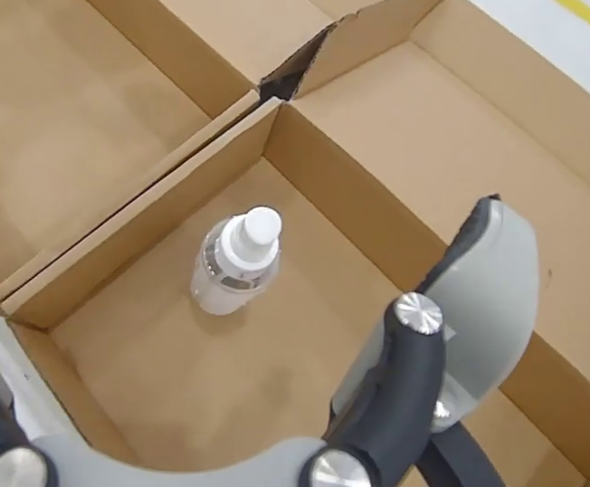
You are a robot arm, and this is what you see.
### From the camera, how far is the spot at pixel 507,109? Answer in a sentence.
From the viewpoint of this photo, the spot at pixel 507,109 is 416 millimeters away.

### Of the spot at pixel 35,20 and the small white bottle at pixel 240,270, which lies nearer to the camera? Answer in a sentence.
For the spot at pixel 35,20 versus the small white bottle at pixel 240,270, closer to the camera is the small white bottle at pixel 240,270.

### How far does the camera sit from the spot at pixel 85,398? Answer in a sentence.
Along the camera's viewing axis, the spot at pixel 85,398 is 245 millimeters out.

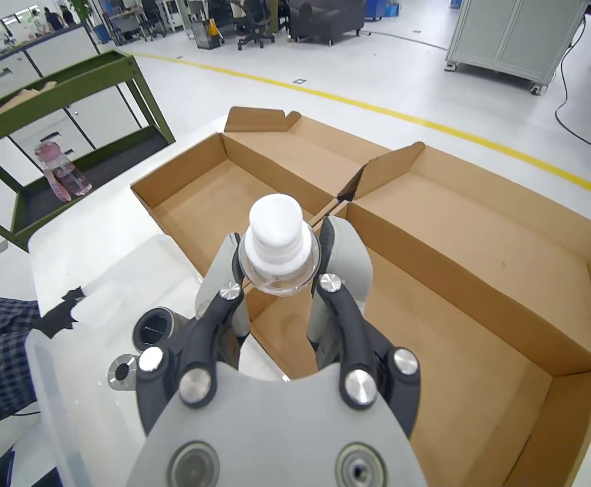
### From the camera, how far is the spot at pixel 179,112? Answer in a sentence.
From the viewpoint of this photo, the spot at pixel 179,112 is 2197 millimeters away.

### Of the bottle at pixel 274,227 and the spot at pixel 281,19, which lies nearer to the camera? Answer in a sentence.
For the bottle at pixel 274,227 versus the spot at pixel 281,19, closer to the camera is the bottle at pixel 274,227.

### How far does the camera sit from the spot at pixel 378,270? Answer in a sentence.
Along the camera's viewing axis, the spot at pixel 378,270 is 320 millimeters out.

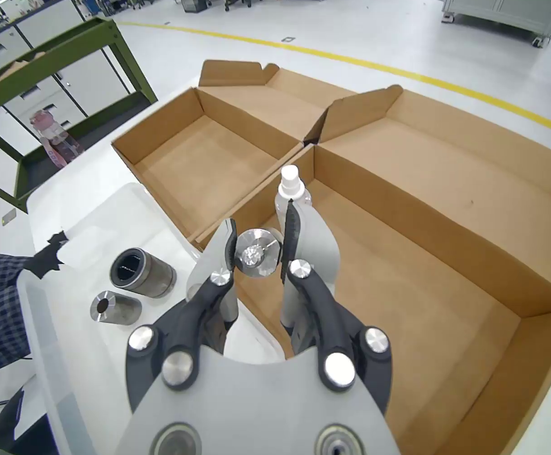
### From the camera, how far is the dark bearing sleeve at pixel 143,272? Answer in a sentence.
From the viewpoint of this photo, the dark bearing sleeve at pixel 143,272 is 252 millimeters away.

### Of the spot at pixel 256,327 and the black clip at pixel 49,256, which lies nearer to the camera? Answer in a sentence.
For the spot at pixel 256,327 versus the black clip at pixel 49,256, closer to the camera is the spot at pixel 256,327.

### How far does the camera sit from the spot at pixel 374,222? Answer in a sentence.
Along the camera's viewing axis, the spot at pixel 374,222 is 306 millimeters out.

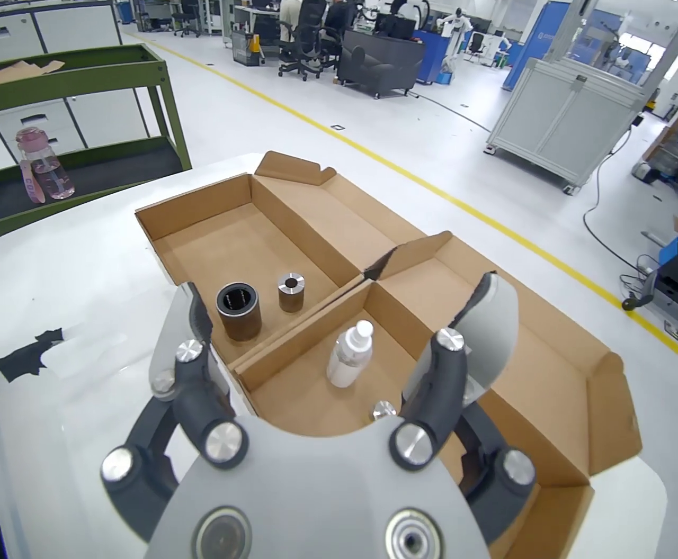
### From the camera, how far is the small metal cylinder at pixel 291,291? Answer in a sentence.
From the viewpoint of this photo, the small metal cylinder at pixel 291,291 is 350 millimeters away.

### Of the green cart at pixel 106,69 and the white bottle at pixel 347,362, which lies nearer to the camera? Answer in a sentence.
For the green cart at pixel 106,69 versus the white bottle at pixel 347,362, closer to the camera is the white bottle.

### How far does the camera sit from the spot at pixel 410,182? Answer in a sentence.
Along the camera's viewing axis, the spot at pixel 410,182 is 1962 millimeters out.

